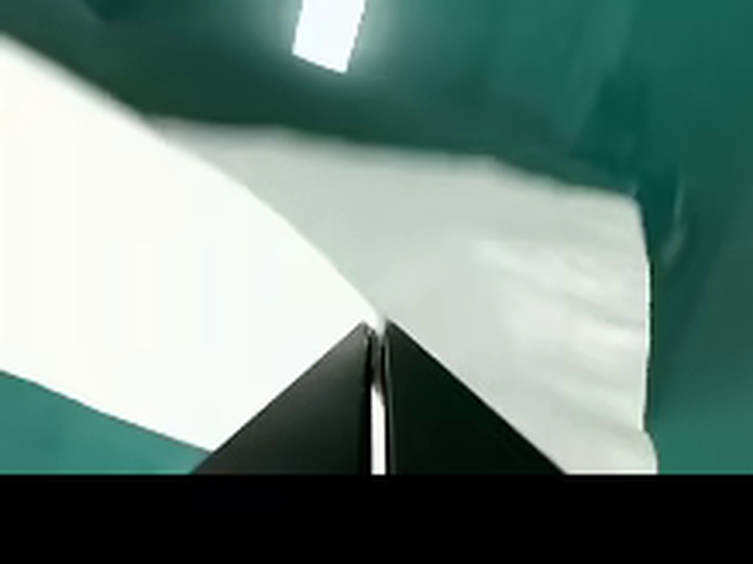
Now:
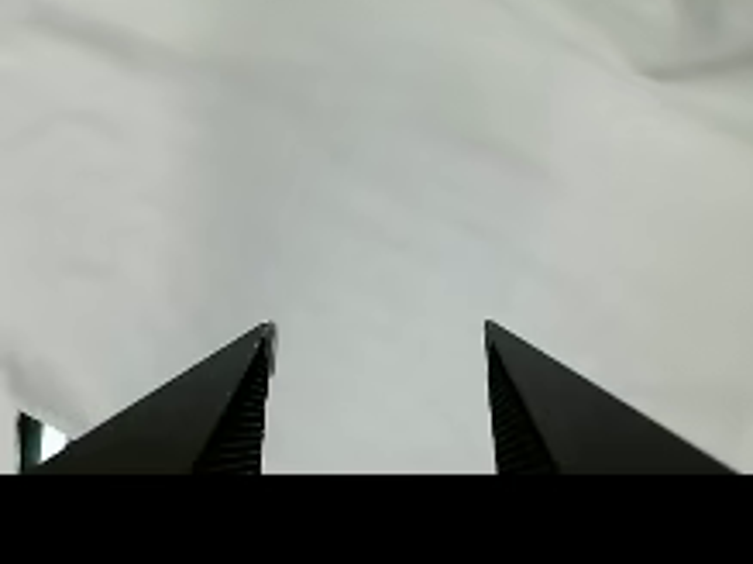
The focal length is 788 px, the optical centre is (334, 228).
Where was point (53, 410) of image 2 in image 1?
out of view
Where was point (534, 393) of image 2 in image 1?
on the gripper
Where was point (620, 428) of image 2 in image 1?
on the gripper
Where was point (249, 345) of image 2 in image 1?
on the gripper
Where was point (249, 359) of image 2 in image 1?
on the gripper
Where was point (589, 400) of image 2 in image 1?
on the gripper
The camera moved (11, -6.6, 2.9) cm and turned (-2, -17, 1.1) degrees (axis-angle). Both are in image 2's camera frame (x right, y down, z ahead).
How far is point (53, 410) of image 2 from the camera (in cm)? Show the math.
Match in image 1: out of view, so can't triangulate
Depth by eye ≈ 51.9 cm
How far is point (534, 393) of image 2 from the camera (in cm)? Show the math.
Match in image 1: it moves with the camera, so can't triangulate
Depth by eye ≈ 13.3 cm
